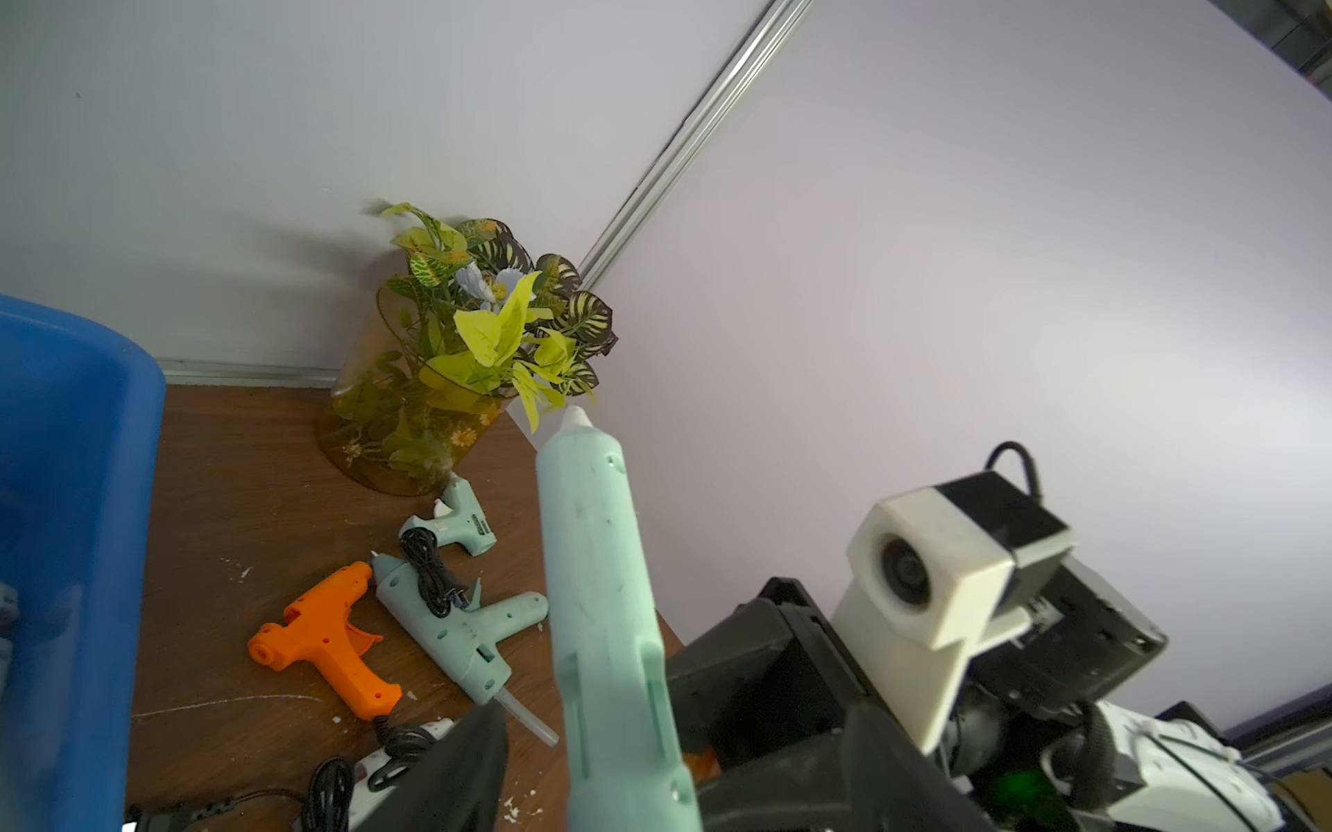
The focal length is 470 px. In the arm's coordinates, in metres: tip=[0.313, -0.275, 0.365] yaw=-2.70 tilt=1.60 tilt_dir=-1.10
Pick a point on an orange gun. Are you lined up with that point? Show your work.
Orange gun: pixel (324, 650)
Spot straight below the gripper: below the image
Offset right in the image ≈ -0.075 m
Offset up in the image ≈ 0.198 m
Image right, in the arm's axes = (cos(yaw), sin(yaw)) = (cos(-2.70), sin(-2.70)) = (-0.904, -0.427)
Image up, in the arm's axes = (-sin(yaw), cos(yaw)) = (0.427, -0.904)
Move = offset right × image right + offset up × image up = -0.075 × (-0.904, -0.427) + 0.198 × (0.427, -0.904) = (0.152, -0.147) m
Target = tip + move = (0.313, -0.275) + (0.152, -0.147) = (0.465, -0.422) m
Distance to move = √(0.152² + (-0.147)²) = 0.211 m
Lined up (within 0.02 m)? 0.211 ≥ 0.02, so no
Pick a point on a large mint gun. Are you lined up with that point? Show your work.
Large mint gun: pixel (463, 632)
Spot straight below the gripper: below the image
Offset right in the image ≈ 0.008 m
Offset up in the image ≈ 0.258 m
Image right, in the arm's axes = (cos(yaw), sin(yaw)) = (cos(-2.70), sin(-2.70)) = (-0.904, -0.427)
Image up, in the arm's axes = (-sin(yaw), cos(yaw)) = (0.427, -0.904)
Move = offset right × image right + offset up × image up = 0.008 × (-0.904, -0.427) + 0.258 × (0.427, -0.904) = (0.103, -0.237) m
Target = tip + move = (0.313, -0.275) + (0.103, -0.237) = (0.416, -0.512) m
Distance to move = √(0.103² + (-0.237)²) = 0.258 m
Lined up (within 0.02 m)? 0.258 ≥ 0.02, so no
